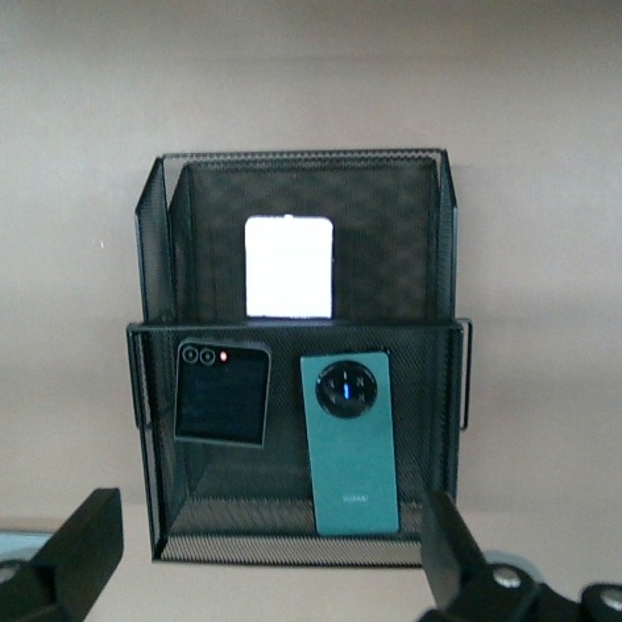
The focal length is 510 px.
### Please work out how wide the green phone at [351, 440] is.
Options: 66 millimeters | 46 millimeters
66 millimeters

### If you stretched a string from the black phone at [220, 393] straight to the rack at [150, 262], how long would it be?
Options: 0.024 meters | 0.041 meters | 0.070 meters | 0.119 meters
0.119 meters

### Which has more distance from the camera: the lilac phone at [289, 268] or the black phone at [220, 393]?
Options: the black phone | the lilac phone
the lilac phone

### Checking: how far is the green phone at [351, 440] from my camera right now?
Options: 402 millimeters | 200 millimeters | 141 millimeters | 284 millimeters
402 millimeters

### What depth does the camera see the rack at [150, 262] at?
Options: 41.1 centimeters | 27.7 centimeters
41.1 centimeters

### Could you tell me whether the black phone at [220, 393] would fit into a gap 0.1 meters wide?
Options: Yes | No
Yes

